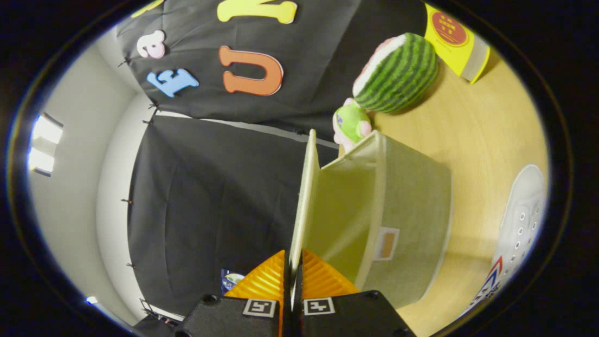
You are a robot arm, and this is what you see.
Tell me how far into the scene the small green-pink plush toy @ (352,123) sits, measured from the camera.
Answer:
50.0 cm
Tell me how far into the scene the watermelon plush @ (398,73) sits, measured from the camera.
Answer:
26.1 cm
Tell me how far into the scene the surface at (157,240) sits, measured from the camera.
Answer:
77.6 cm
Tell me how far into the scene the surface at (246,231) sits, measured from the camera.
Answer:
93.8 cm
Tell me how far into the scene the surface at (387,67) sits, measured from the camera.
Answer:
26.5 cm
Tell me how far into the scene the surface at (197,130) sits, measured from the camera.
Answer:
99.6 cm
